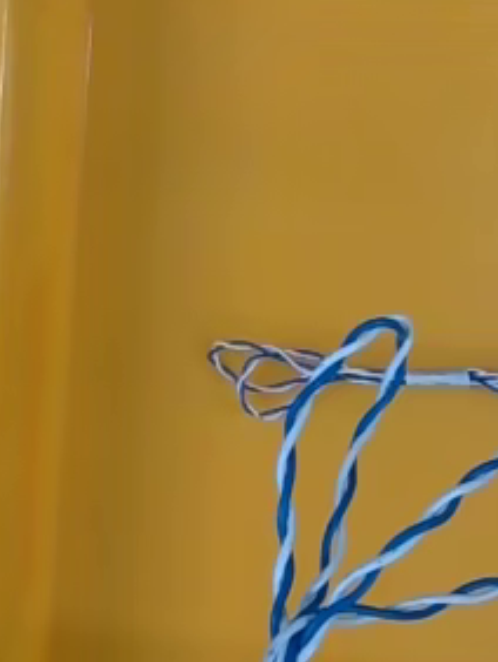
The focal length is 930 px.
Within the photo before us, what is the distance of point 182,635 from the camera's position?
299mm

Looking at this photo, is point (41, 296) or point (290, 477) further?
point (290, 477)

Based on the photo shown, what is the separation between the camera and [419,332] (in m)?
0.282

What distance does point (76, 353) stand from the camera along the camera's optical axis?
0.941ft

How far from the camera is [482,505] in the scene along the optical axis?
0.289 m

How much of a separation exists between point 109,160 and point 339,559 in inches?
5.62

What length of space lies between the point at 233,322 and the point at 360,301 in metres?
0.039

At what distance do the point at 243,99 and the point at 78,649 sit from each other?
0.600 ft

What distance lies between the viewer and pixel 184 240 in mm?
281

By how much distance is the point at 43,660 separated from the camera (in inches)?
11.83

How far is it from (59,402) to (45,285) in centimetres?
3.9

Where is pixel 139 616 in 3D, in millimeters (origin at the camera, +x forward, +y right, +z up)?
(299, -36, -93)

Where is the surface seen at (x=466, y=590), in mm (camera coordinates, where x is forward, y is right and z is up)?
(292, 70, -83)

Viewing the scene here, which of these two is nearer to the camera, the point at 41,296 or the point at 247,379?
the point at 41,296

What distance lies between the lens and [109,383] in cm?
28.8

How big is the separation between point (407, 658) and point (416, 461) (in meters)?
0.067

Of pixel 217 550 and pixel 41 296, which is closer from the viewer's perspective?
pixel 41 296

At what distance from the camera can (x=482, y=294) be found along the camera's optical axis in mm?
280

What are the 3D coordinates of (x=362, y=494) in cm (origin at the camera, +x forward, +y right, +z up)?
(29.0, 3.6, -5.2)

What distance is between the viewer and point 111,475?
0.292m

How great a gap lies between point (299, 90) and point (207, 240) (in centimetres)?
5.1
